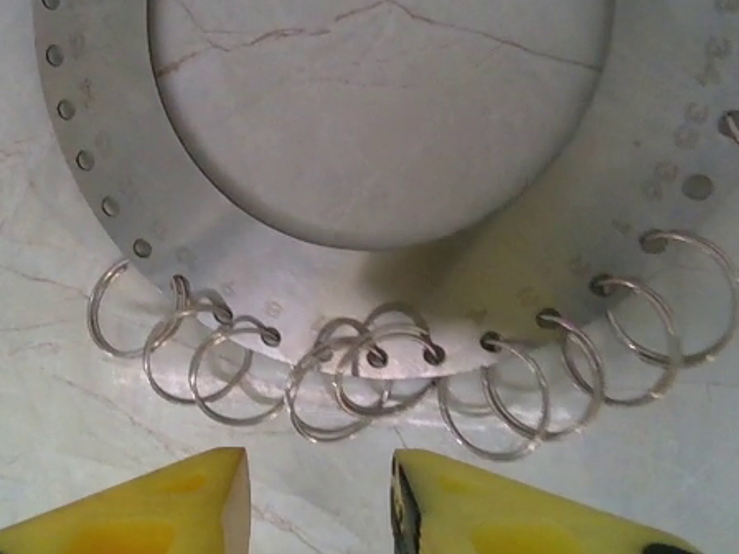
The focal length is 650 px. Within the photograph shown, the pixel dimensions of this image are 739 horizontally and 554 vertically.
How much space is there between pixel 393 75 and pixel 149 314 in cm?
7.5

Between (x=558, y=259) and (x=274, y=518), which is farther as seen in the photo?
(x=274, y=518)

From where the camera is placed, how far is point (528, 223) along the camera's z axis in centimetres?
12.4

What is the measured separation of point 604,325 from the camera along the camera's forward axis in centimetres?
12.7

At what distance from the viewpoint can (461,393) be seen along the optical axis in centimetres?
13.6

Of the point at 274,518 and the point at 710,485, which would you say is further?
the point at 274,518

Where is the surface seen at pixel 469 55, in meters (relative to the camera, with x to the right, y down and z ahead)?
(0.018, -0.041, 0.118)

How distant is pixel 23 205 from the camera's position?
5.61 inches

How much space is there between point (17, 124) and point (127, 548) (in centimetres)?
10.5

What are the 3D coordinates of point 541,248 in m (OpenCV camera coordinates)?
(0.032, -0.006, 0.125)

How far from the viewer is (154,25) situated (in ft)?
0.41

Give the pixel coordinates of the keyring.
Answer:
(98,320)

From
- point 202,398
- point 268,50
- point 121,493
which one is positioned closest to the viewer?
point 121,493

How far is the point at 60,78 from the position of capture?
0.13 metres

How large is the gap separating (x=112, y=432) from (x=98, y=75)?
0.277ft

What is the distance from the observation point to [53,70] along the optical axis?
132mm

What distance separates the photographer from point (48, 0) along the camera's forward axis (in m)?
0.13
